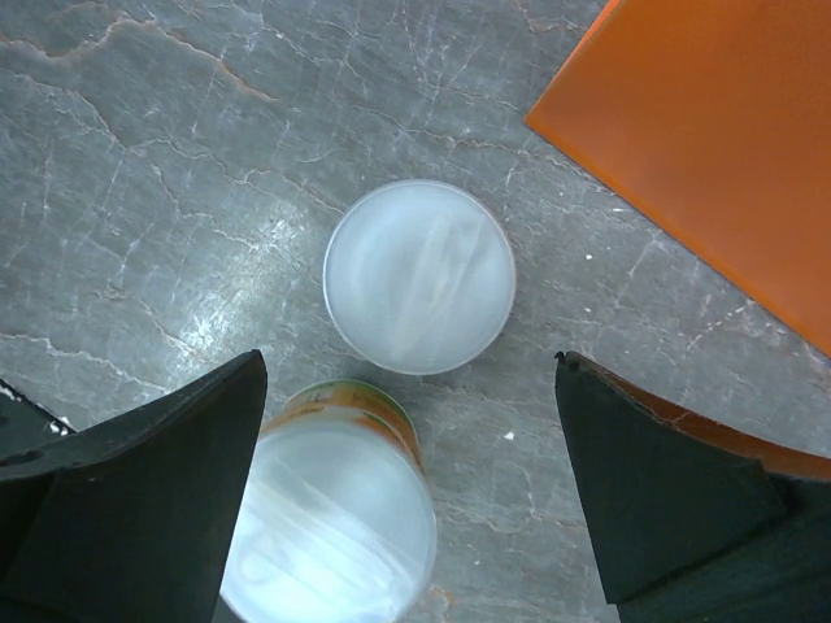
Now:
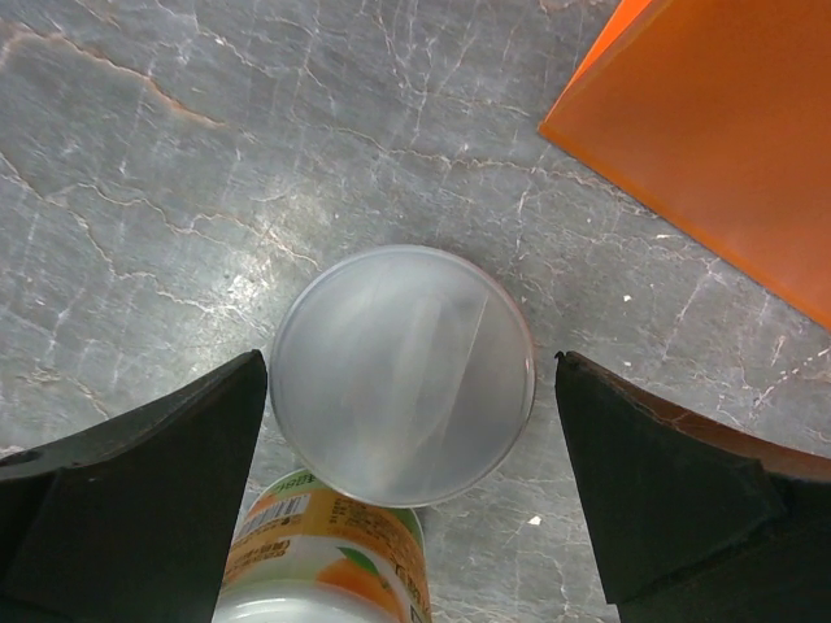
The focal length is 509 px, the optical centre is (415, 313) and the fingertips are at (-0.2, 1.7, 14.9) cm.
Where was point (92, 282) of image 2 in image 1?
[161, 218]
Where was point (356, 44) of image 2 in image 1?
[386, 46]
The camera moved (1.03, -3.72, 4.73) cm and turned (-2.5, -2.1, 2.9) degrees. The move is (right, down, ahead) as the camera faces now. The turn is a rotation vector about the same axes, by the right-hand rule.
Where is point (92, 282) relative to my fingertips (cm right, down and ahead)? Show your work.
Same point in image 1: (161, 218)
Lens distortion: small
With the camera's turn undone = (161, 218) rotated by (2.5, 2.1, -2.9) degrees = (177, 209)
Shift in x = 177 − 92 = 85 px
Pixels from centre = 177 − 415 = -238 px
Depth = (focal length × move right − pixels from centre × move ahead) ÷ shift = (509 × 1.03 − (-238) × 4.73) ÷ 85 = (524.27 − (-1125.74)) ÷ 85 = 1650.01 ÷ 85 = 19.4 cm
Right of the camera ≈ -12.5 cm
Down from the camera ≈ -1.2 cm
Offset = (right, down, depth) − fingertips = (-12.5, -1.2, 19.4) − (-0.2, 1.7, 14.9) = (-12.3, -2.9, 4.5) cm
Between the fingers? no
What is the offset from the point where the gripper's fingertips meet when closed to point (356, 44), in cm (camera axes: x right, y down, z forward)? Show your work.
Same point in image 1: (386, 46)
Lens distortion: small
With the camera's turn undone = (386, 46) rotated by (2.5, 2.1, -2.9) degrees = (390, 19)
Shift in x = 390 − 356 = 34 px
Pixels from centre = 390 − 415 = -25 px
Depth = (focal length × move right − pixels from centre × move ahead) ÷ shift = (509 × 1.03 − (-25) × 4.73) ÷ 34 = (524.27 − (-118.25)) ÷ 34 = 642.52 ÷ 34 = 18.9 cm
Right of the camera = (x − centre x) × depth ÷ focal length = (356 − 415) × 18.9 ÷ 509 = -2.2 cm
Down from the camera = (y − centre y) × depth ÷ focal length = (44 − 313) × 18.9 ÷ 509 = -10.0 cm
Offset = (right, down, depth) − fingertips = (-2.2, -10.0, 18.9) − (-0.2, 1.7, 14.9) = (-2.0, -11.7, 4.0) cm
Between the fingers? no
